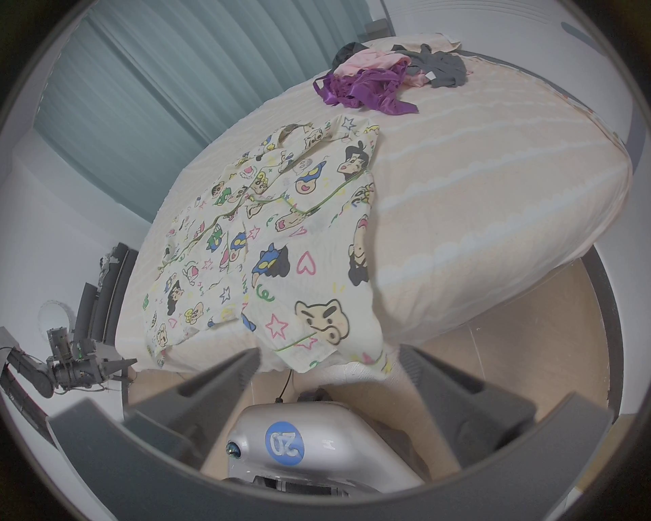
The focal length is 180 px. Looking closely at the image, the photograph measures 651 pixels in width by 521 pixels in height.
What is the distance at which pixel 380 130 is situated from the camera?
245 mm

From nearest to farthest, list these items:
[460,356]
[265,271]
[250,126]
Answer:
[265,271], [460,356], [250,126]

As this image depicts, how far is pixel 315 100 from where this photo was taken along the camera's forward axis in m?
0.472

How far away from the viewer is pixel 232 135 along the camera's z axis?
0.751 meters

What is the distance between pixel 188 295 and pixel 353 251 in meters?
0.287

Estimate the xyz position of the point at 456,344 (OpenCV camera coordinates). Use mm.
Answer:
(391, 247, 412)

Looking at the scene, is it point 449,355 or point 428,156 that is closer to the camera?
point 428,156

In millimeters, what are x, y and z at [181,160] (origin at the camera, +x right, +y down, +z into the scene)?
(-1448, -1011, 1307)

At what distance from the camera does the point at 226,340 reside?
0.206 meters

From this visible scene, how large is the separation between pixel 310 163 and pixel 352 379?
1.909 ft

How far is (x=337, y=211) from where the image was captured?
0.180 m

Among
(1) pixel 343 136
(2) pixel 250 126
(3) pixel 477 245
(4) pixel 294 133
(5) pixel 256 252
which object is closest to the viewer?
(3) pixel 477 245

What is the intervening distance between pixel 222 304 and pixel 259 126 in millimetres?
724

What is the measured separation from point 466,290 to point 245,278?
0.766ft

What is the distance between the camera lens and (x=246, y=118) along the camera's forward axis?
0.888m

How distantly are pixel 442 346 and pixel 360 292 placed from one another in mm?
488

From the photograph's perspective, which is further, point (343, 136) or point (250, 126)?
point (250, 126)

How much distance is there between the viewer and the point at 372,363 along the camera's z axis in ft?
0.429

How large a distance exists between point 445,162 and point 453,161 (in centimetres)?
1.1

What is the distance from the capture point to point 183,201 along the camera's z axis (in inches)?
22.94

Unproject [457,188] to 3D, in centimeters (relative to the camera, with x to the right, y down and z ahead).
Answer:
(14.0, -7.6, 14.9)

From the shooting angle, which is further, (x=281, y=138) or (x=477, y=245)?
(x=281, y=138)

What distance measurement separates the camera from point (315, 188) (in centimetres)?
21.6
